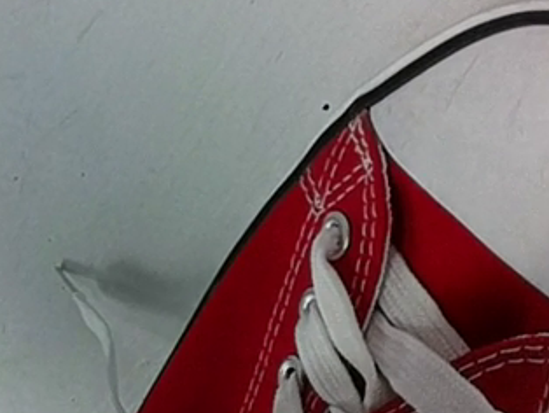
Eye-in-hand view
Operator: Measure the straight-line distance from the surface at (331, 226) to the surface at (434, 324).
A: 2.9 centimetres B: 1.4 centimetres
Robot: A
Operator: Measure the straight-line distance from the surface at (430, 314) to the surface at (249, 405).
A: 5.3 centimetres B: 16.8 centimetres C: 29.9 centimetres D: 9.4 centimetres
Robot: A
Operator: Measure the straight-line distance from the surface at (261, 161) to the surface at (205, 205).
A: 13.8 centimetres B: 4.3 centimetres C: 2.4 centimetres D: 7.7 centimetres
Robot: C
Operator: Which one is closer up, the surface at (249, 405) or the surface at (430, 314)?
A: the surface at (430, 314) B: the surface at (249, 405)
Robot: A
Operator: Which is the far one, the surface at (331, 226) or the surface at (506, 55)?
A: the surface at (506, 55) B: the surface at (331, 226)
Robot: B
Operator: How far away does the surface at (261, 161) sit from the point where this was shot?
A: 75.7 centimetres B: 17.5 centimetres C: 36.4 centimetres
Robot: B
